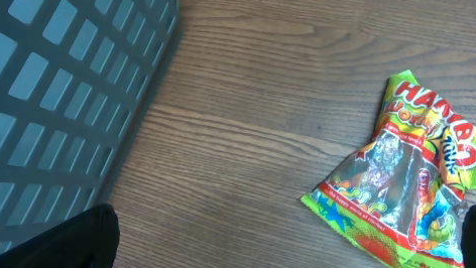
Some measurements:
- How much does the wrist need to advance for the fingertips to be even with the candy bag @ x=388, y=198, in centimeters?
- approximately 13.5 cm
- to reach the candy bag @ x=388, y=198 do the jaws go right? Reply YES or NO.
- YES
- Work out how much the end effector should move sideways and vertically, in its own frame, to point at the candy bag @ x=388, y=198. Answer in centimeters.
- right: 8.4 cm, then down: 11.0 cm
